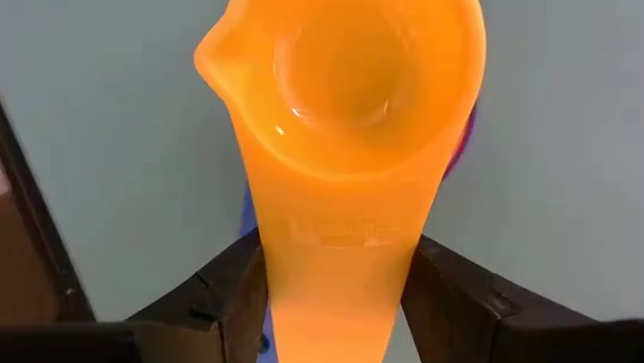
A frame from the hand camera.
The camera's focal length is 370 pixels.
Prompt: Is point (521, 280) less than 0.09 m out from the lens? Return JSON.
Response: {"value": false}

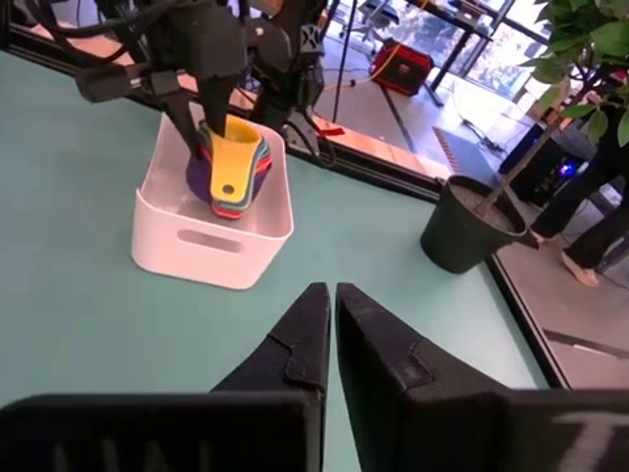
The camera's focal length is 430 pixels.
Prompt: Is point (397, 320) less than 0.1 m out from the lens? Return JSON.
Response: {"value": true}

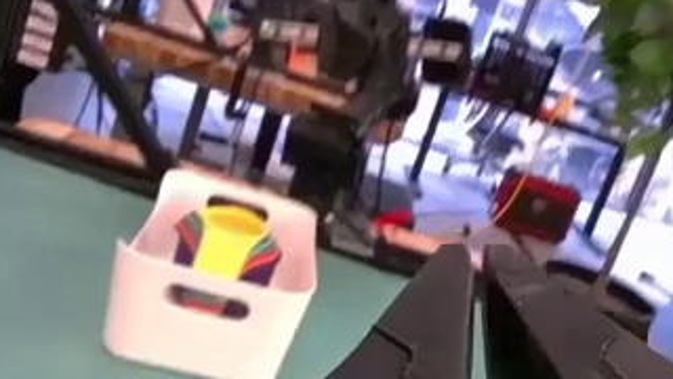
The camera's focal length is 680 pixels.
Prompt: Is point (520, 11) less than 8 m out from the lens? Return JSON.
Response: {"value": true}

